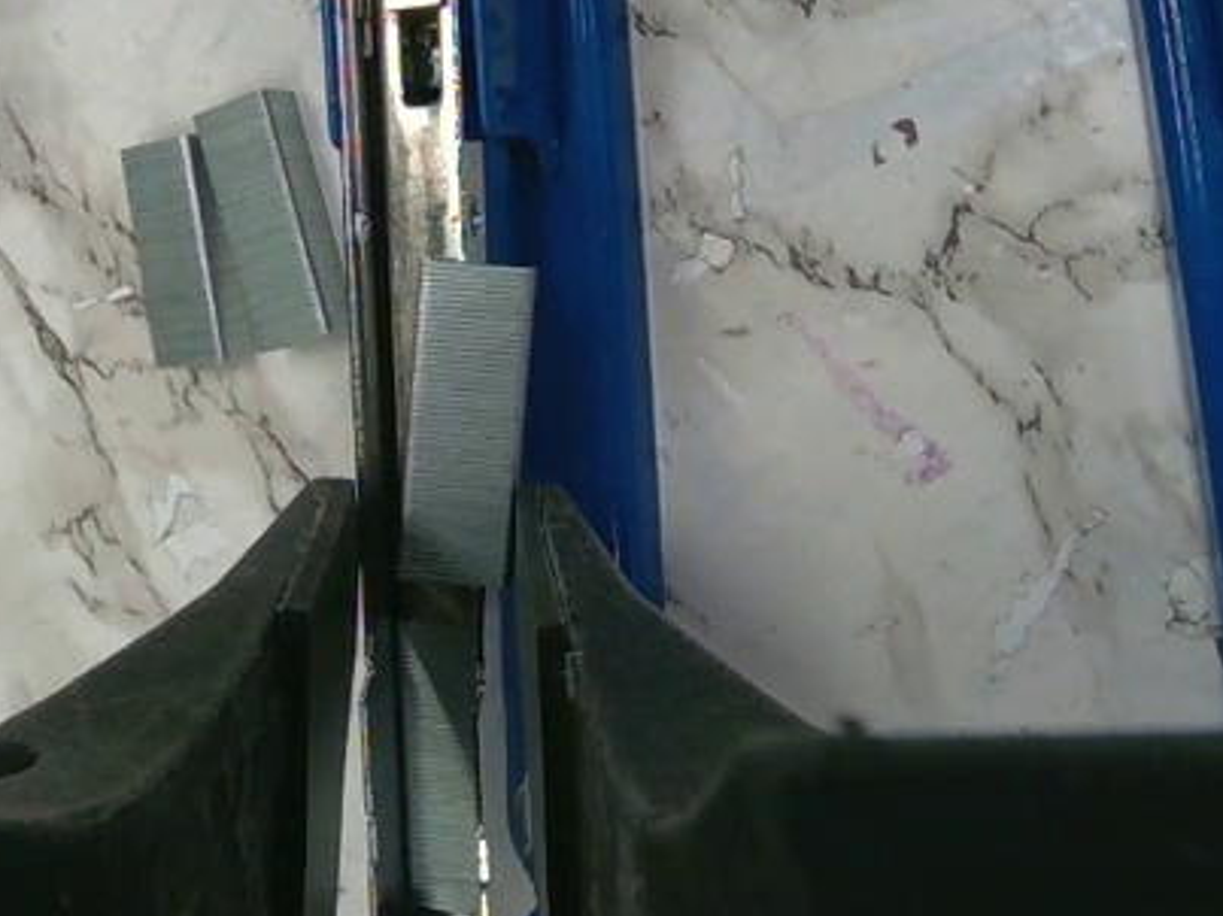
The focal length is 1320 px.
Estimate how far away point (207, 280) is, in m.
0.19
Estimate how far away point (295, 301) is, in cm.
18.2
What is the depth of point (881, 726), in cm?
16.2
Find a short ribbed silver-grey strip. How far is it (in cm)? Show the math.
Pixel: (265, 195)
Opposite edges: (240, 99), (304, 340)
Apparent size = √((304 - 240)² + (340 - 99)²) = 249 px
Real size ≈ 3.4 cm
Distance from the camera = focal length × real size / apparent size = 1320 × 3.4 / 249 = 18.0 cm
